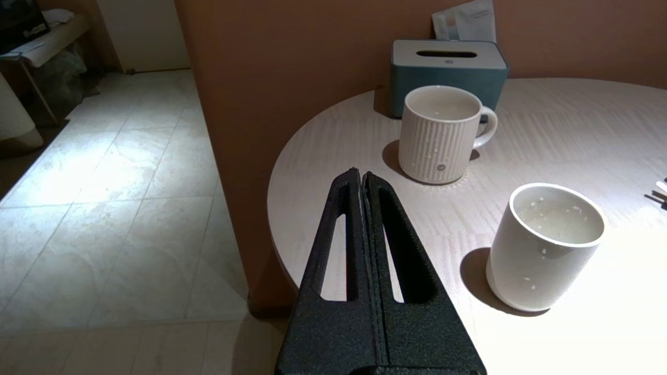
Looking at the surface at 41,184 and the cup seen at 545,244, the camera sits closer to the cup seen at 545,244.
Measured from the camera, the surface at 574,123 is 630 mm away.
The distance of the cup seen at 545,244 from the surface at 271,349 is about 968 mm.
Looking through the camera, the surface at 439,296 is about 86 mm away.
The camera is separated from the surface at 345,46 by 708 mm.
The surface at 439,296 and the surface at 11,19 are 2482 mm apart.
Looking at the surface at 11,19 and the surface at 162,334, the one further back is the surface at 11,19.
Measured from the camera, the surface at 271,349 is 1095 mm away.
